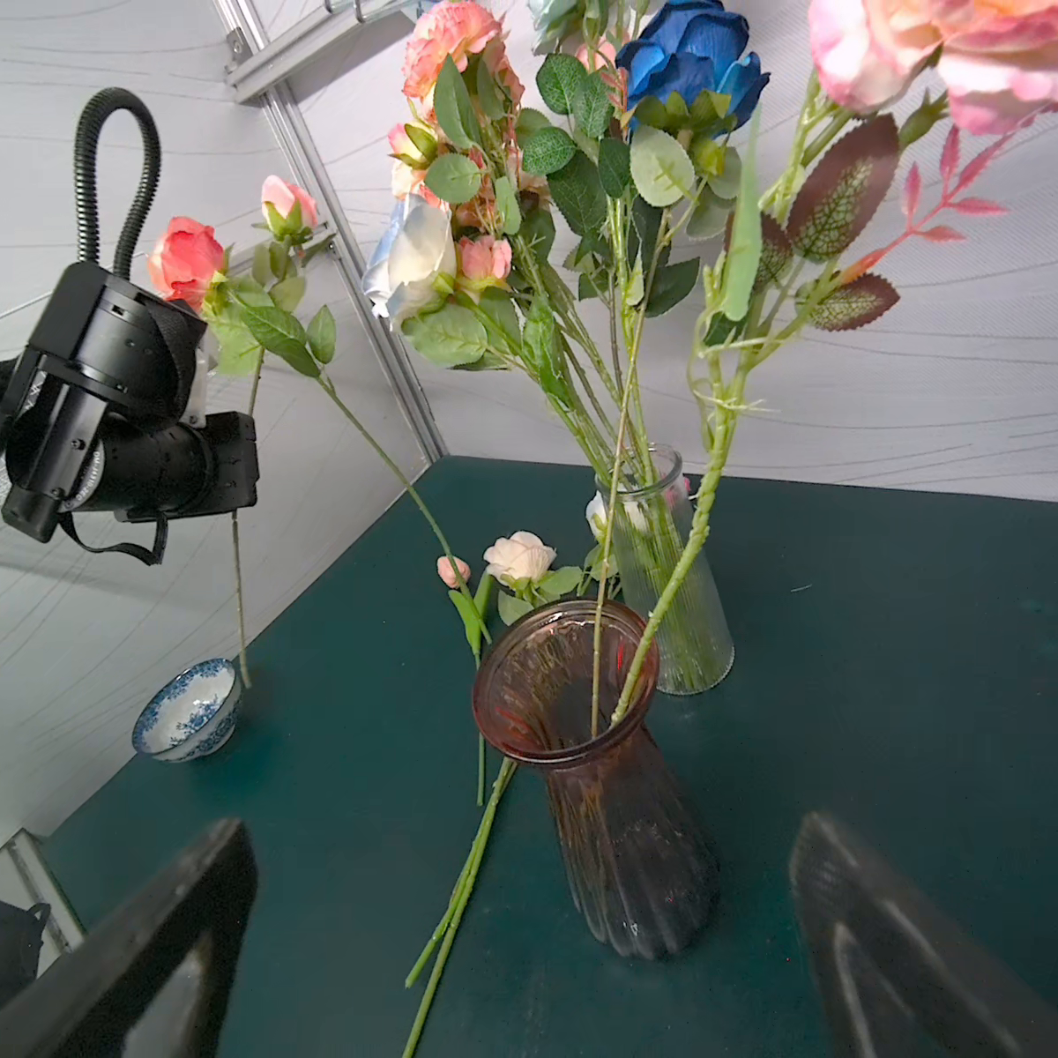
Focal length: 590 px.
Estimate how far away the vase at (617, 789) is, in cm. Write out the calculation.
Actual size ≈ 22.5 cm
Edge pixels: (530, 613), (692, 939)
Size in the image = sqrt((692 - 530)^2 + (939 - 613)^2) = 364 px
Distance = focal length * actual size / size in the image = 590 * 22.5 / 364 = 36.5 cm
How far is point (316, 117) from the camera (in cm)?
84.4
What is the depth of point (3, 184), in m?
0.656
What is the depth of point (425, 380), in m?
1.031
